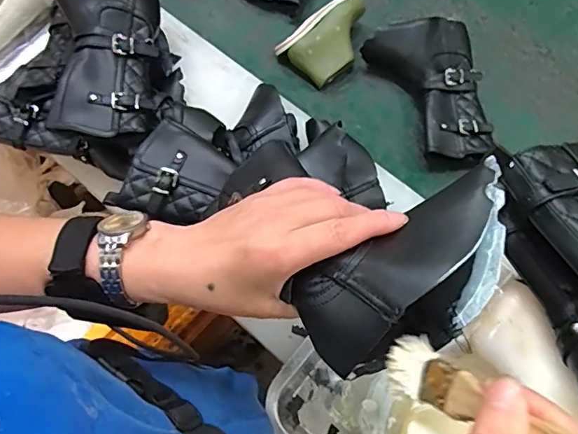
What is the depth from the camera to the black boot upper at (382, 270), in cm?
27.5
